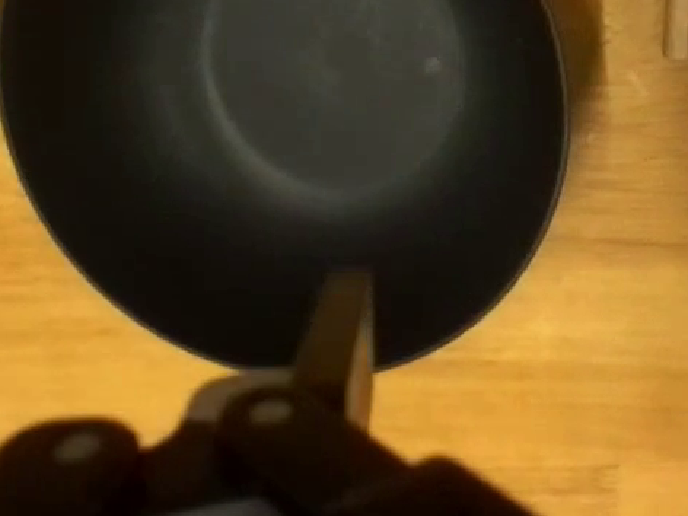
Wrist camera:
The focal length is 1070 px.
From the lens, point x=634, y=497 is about 15.8 in away.
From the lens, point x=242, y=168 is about 15.4 in away.
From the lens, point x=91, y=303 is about 17.2 in away.
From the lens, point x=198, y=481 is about 4.5 in away.
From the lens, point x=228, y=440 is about 4.5 in away.
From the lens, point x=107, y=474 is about 4.2 in away.
